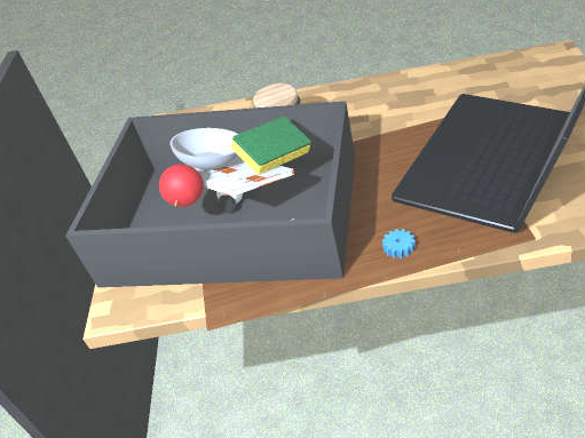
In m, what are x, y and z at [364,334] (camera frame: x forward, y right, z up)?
(1.702, 0.192, -0.307)

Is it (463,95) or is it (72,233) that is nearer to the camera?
(72,233)

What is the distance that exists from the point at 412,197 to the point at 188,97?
1.859 m

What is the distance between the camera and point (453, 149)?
113.1 centimetres

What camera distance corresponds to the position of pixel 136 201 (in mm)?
1195

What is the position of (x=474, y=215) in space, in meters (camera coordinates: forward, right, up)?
(1.004, 0.289, 0.005)

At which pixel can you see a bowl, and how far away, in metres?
(205, 146), 1.149 metres

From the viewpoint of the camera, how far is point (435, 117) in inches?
48.39

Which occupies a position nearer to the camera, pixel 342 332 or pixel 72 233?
pixel 72 233

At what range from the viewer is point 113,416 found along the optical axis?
4.767ft

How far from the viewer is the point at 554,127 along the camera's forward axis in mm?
1120

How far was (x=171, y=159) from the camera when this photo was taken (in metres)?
1.247

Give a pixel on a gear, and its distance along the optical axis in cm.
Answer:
(398, 244), 98.8 cm

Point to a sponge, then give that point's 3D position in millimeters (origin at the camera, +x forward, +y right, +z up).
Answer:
(270, 144), at (1056, -35, 121)

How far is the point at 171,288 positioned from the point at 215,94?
180.6 cm

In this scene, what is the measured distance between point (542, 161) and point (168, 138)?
669mm

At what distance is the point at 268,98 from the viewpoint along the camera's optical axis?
46.23 inches

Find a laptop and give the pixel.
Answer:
[491, 157]

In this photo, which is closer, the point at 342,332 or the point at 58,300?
the point at 58,300

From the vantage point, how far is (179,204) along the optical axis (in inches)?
40.14

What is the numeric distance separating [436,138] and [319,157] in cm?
21.8
